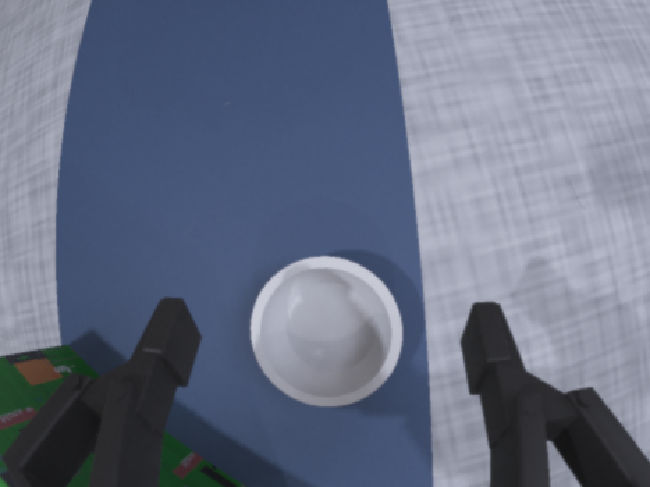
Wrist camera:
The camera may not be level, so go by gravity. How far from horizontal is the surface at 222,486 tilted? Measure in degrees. 90
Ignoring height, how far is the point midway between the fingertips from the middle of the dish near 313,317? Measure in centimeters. 1.3
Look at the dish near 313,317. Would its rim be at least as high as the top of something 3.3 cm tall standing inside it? No.
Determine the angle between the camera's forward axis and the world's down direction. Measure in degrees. 10
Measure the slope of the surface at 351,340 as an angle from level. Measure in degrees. 0
